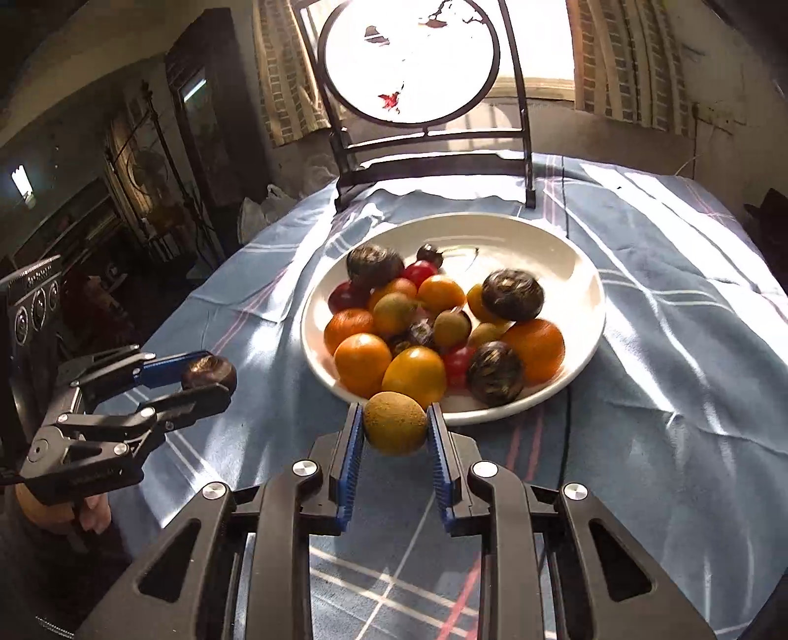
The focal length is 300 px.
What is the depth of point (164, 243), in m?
2.258
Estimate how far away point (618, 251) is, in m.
0.277
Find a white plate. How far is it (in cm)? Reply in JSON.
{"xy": [581, 266], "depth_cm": 22.7}
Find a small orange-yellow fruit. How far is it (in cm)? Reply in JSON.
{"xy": [395, 420], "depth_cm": 11.4}
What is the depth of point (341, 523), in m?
0.066
